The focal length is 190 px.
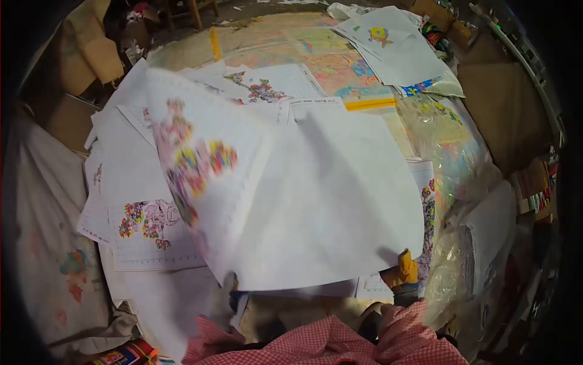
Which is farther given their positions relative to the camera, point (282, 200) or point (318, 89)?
point (318, 89)

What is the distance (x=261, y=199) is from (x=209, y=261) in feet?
0.747

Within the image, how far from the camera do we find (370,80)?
737 mm

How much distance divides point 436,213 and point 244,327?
0.824 metres

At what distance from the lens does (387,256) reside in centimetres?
33.4

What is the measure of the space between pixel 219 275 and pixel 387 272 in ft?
1.168

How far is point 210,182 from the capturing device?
32.9 cm

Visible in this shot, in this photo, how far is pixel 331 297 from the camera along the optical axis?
489 millimetres

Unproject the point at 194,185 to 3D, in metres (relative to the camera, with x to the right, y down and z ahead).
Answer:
(-0.167, -0.007, 0.319)

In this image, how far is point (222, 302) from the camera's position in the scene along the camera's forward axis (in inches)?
12.19

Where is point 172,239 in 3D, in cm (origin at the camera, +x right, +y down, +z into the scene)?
(-32.3, 14.4, 45.6)

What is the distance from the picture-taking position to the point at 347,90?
0.709 meters

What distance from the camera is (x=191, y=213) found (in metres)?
0.316

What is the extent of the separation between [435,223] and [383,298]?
363mm

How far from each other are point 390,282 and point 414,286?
5.6 centimetres

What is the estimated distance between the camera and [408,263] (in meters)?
0.282

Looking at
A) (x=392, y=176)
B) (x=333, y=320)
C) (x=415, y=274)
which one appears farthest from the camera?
(x=392, y=176)

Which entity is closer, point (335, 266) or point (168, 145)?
point (168, 145)

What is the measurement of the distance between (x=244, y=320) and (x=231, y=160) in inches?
18.70

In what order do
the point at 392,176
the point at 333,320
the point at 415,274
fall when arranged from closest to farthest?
the point at 415,274, the point at 333,320, the point at 392,176

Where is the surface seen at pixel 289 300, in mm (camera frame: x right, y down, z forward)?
(14, 328, 485)

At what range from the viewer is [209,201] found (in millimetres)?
324

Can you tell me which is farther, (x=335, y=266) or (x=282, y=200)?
(x=282, y=200)
